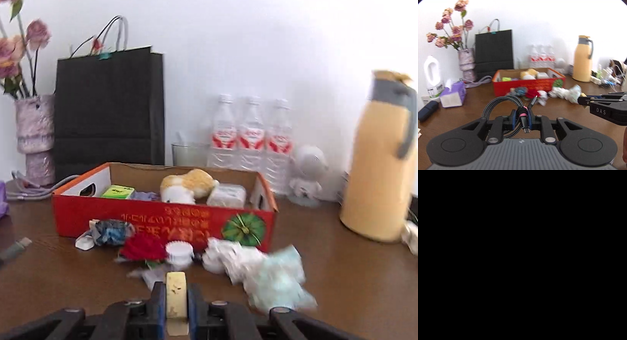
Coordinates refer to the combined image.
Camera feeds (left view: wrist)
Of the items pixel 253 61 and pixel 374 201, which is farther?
pixel 253 61

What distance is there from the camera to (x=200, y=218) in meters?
0.364

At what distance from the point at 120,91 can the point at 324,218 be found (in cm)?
49.2

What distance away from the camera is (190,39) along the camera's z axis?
63.3cm

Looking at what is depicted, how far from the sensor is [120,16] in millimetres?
633

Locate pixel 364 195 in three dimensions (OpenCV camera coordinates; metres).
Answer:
(0.284, 0.035, 0.466)

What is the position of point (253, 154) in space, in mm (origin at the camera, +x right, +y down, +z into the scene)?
(96, -36, 624)

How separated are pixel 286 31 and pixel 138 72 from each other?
356mm

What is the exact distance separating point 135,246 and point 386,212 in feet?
1.404

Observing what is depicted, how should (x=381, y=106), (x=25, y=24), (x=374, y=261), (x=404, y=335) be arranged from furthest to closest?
(x=25, y=24) > (x=381, y=106) > (x=374, y=261) > (x=404, y=335)

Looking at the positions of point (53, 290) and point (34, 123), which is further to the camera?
point (34, 123)

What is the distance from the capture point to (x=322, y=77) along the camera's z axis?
617 millimetres

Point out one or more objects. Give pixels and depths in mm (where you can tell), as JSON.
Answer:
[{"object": "plush toy", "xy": [187, 185], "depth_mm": 515}, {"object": "blue wrapper", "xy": [110, 232], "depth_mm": 351}, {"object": "red flower", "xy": [143, 247], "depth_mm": 337}, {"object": "red box", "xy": [164, 220], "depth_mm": 368}, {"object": "green packet", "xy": [118, 191]}, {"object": "bench", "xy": [348, 291], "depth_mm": 302}]

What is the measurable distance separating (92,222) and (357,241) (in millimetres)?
433

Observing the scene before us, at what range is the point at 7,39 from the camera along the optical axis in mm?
468

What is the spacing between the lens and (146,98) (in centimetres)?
56.1

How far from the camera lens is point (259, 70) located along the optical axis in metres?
0.632

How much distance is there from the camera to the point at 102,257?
13.53 inches
